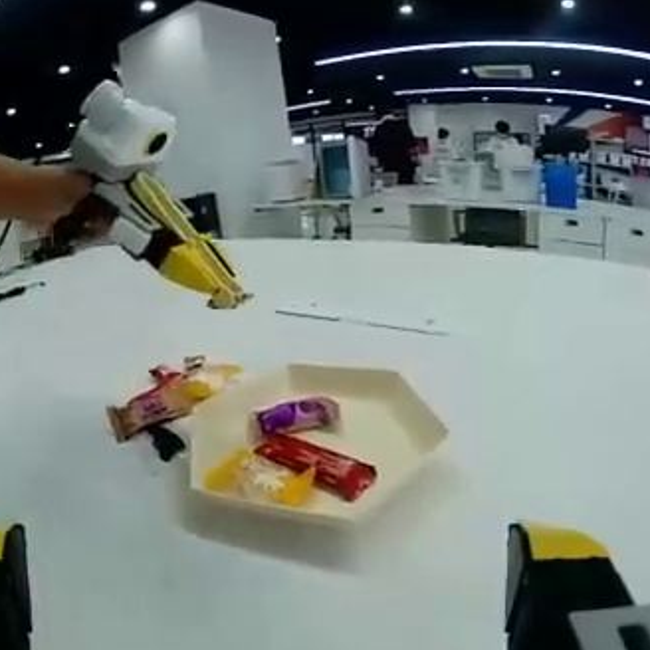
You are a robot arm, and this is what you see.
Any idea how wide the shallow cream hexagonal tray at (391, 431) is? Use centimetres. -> 20.2
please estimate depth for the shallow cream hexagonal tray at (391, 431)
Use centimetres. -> 35.4
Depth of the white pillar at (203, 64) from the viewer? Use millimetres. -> 2614
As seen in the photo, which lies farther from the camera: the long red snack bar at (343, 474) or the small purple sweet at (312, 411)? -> small purple sweet
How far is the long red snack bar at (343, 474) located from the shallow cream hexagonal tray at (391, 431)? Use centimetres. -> 8.2
